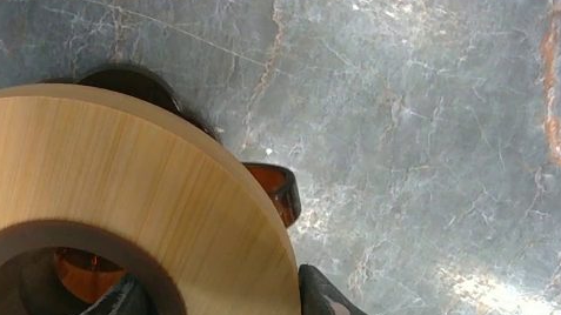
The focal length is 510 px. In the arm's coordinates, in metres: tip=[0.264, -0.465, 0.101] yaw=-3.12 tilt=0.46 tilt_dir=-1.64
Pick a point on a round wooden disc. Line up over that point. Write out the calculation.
Round wooden disc: pixel (48, 153)
Where the gripper would land: (224, 274)
Gap right in the picture ≈ -0.039 m
Gap up in the picture ≈ 0.044 m
Picture right, in the arm's axes = (cos(yaw), sin(yaw)) = (cos(-3.12), sin(-3.12)) = (-1.000, -0.022)
Picture up, in the arm's axes = (-sin(yaw), cos(yaw)) = (0.022, -1.000)
Move = gap right × picture right + gap up × picture up = -0.039 × (-1.000, -0.022) + 0.044 × (0.022, -1.000) = (0.040, -0.043) m
Goal = tip + move = (0.264, -0.465) + (0.040, -0.043) = (0.304, -0.508) m
Distance to move = √(0.040² + (-0.043)²) = 0.059 m
Lined up before moving (within 0.02 m)? 0.059 ≥ 0.02, so no
